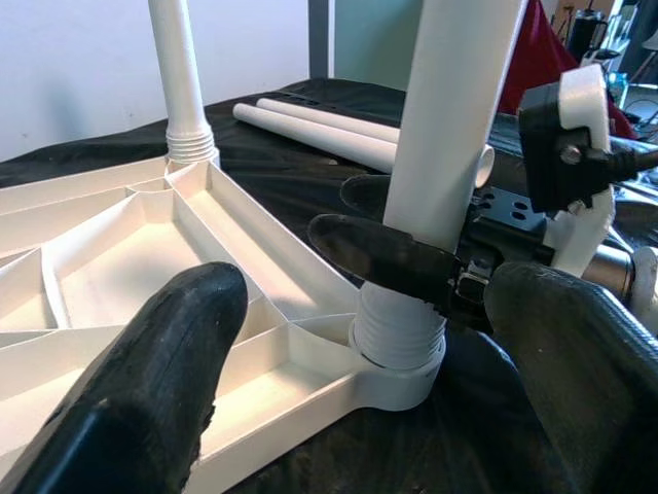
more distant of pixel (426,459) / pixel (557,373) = pixel (426,459)
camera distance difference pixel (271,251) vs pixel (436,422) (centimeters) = 11.2
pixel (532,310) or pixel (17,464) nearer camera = pixel (17,464)
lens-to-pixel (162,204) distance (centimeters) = 34.4
